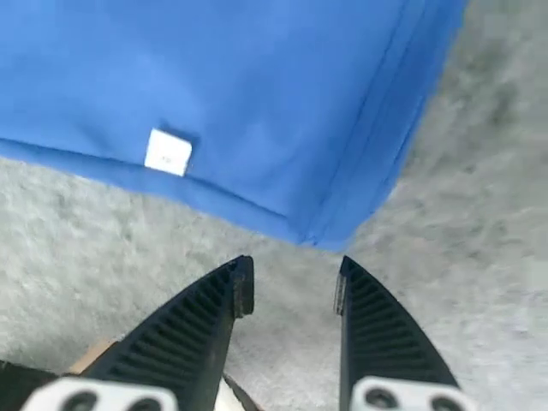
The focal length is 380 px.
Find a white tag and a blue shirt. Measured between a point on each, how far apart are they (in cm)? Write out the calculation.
White tag: pixel (167, 153), depth ≈ 15.6 cm
Blue shirt: pixel (258, 86), depth ≈ 13.8 cm
Offset across the image ≈ 4.4 cm
Depth offset = 15.6 - 13.8 = 1.8 cm
Distance = sqrt(offset across the image^2 + depth offset^2) = sqrt(4.4^2 + 1.8^2) = 4.8 cm
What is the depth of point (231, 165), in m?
0.16
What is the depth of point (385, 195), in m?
0.16
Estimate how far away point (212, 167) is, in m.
0.16
